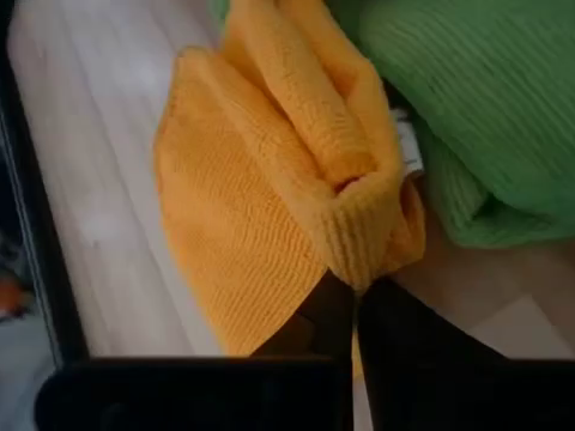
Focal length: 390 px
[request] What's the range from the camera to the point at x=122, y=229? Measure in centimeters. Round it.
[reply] 28 centimeters.
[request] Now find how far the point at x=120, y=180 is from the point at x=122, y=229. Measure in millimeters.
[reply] 35 millimeters.
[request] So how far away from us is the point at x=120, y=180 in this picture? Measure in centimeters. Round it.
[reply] 28 centimeters.
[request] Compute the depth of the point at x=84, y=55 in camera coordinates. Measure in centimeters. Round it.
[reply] 33 centimeters.
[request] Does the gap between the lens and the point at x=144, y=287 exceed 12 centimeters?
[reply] Yes.
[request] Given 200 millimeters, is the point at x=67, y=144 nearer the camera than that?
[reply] No.
